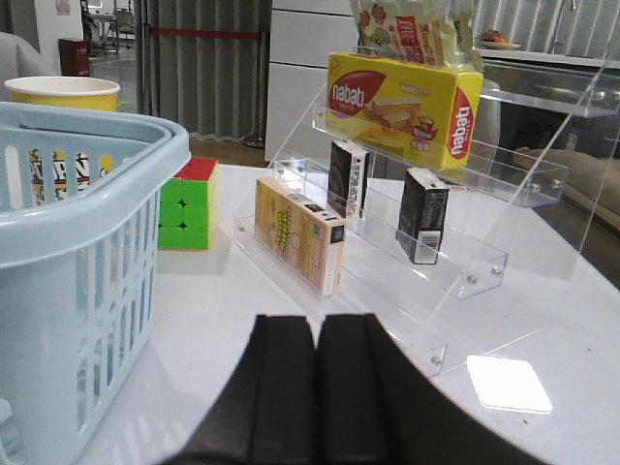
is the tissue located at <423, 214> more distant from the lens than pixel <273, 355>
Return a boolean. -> true
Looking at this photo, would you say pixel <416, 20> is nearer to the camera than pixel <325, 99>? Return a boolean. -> true
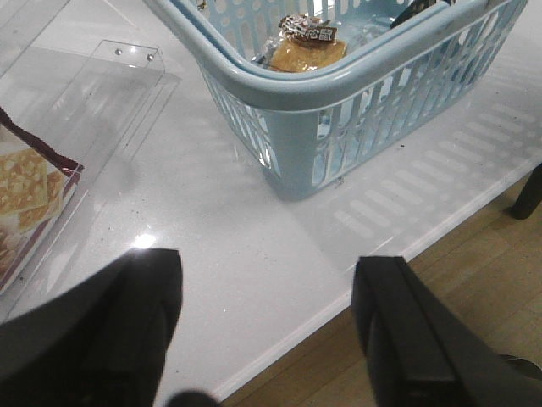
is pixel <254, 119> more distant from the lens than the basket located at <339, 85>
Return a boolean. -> true
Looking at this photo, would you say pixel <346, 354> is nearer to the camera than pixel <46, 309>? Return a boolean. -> false
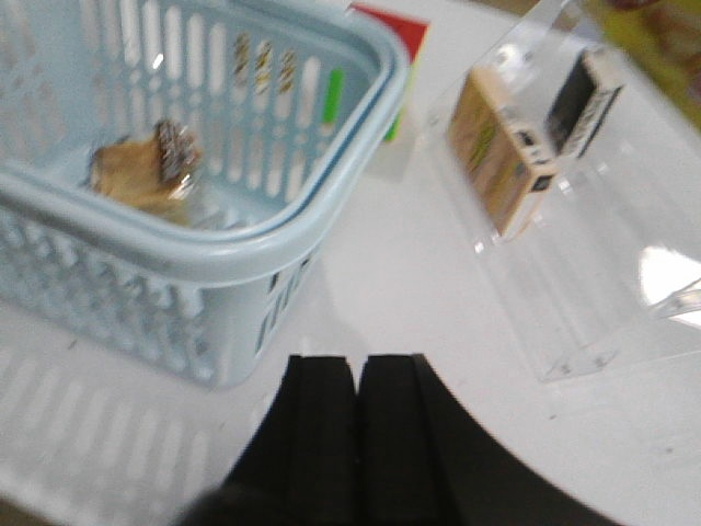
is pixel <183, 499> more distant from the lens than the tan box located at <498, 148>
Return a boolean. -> false
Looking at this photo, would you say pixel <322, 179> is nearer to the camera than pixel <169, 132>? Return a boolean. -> true
